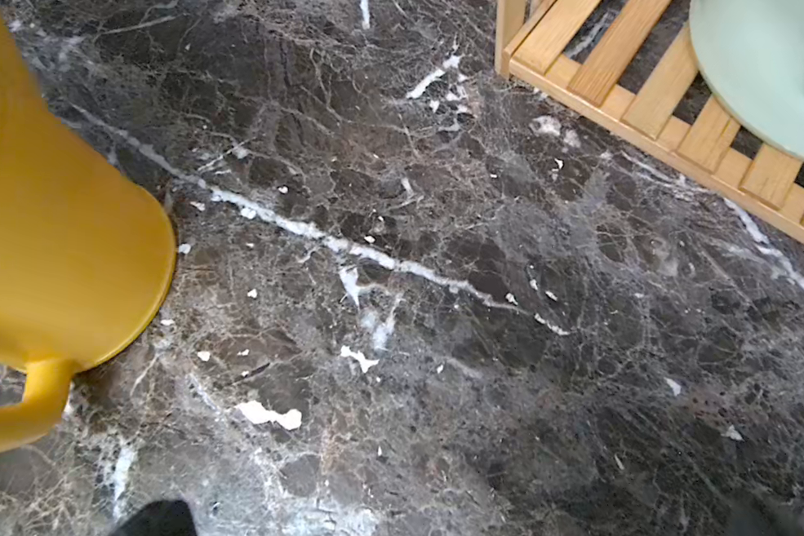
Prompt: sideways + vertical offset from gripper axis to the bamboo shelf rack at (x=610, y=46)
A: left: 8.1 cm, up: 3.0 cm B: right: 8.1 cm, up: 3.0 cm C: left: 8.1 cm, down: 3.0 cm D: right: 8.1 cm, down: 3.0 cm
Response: B: right: 8.1 cm, up: 3.0 cm

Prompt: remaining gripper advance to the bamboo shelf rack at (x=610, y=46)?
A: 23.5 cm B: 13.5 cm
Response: A: 23.5 cm

